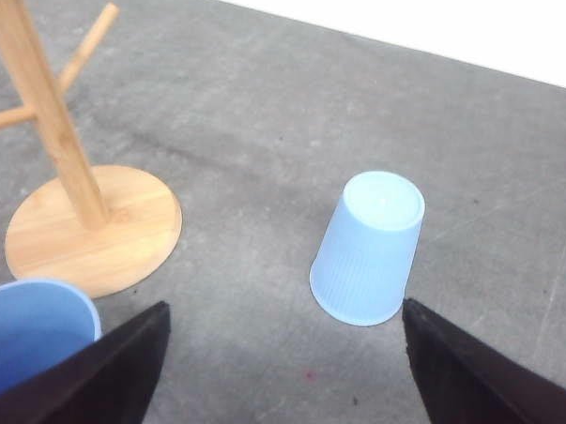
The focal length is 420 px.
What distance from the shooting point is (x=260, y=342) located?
0.334 m

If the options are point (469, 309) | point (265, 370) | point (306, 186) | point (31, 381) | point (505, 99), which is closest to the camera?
point (31, 381)

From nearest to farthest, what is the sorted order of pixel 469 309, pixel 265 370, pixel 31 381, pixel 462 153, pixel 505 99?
pixel 31 381 → pixel 265 370 → pixel 469 309 → pixel 462 153 → pixel 505 99

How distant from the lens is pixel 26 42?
0.815 feet

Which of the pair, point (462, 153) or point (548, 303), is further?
point (462, 153)

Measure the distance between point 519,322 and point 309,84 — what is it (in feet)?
1.245

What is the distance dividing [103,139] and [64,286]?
0.925 feet

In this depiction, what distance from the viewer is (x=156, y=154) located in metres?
0.469

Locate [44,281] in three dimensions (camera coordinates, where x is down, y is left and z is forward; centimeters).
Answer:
(3.9, 13.3, 23.9)

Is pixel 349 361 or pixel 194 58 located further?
pixel 194 58

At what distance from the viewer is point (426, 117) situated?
54.0cm

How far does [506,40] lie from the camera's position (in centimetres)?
59.7

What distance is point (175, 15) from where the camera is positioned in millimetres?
682

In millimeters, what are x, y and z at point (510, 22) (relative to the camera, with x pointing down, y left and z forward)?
(-259, -311, 581)

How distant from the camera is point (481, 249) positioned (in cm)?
40.5

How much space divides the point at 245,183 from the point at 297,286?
13.3 cm

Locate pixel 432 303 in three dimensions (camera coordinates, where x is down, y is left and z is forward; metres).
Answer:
(0.079, -0.128, 0.365)

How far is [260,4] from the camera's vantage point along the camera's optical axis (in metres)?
0.709

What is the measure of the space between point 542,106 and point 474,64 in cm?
11.8

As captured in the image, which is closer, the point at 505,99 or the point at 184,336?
the point at 184,336

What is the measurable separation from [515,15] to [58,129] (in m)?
0.582

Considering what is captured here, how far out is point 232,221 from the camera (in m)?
0.411

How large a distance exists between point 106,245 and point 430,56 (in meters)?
0.531
